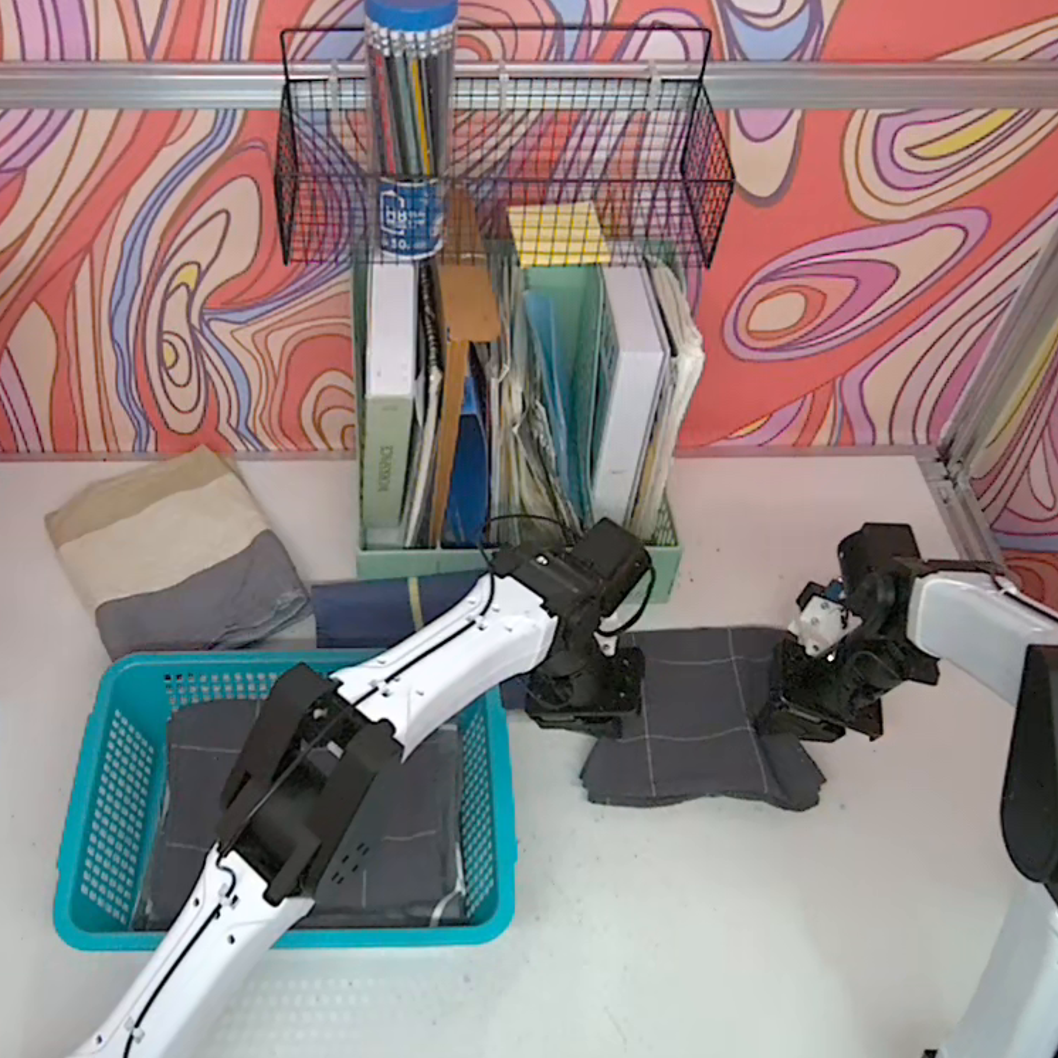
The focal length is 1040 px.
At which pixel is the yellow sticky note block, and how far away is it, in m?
(575, 236), 0.940 m
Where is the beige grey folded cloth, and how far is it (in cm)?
(180, 552), 112.3 cm
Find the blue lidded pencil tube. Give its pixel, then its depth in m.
(409, 105), 0.766 m
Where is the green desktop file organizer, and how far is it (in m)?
(514, 396), 0.956 m
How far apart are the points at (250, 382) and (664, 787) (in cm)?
63.2
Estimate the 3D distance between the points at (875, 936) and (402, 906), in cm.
40.7
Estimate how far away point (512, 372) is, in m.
0.940
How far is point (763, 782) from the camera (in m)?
0.927
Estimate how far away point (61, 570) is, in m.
1.118
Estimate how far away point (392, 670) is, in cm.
66.4
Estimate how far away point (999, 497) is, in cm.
120.7
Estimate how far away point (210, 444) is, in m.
1.216
